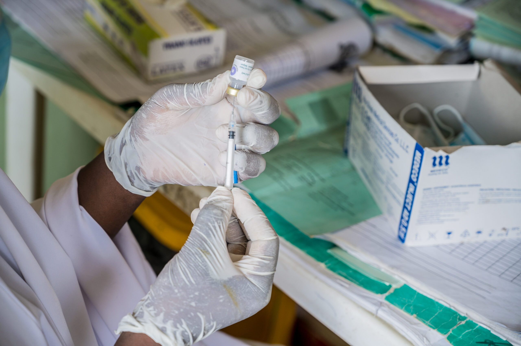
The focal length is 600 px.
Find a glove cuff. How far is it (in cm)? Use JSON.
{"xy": [126, 163], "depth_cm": 59.2}
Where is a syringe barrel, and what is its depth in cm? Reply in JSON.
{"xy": [230, 162], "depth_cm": 53.6}
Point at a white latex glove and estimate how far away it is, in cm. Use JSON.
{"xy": [194, 136], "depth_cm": 58.9}
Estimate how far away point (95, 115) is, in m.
0.810
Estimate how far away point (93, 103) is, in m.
0.817
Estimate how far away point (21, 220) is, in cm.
53.8
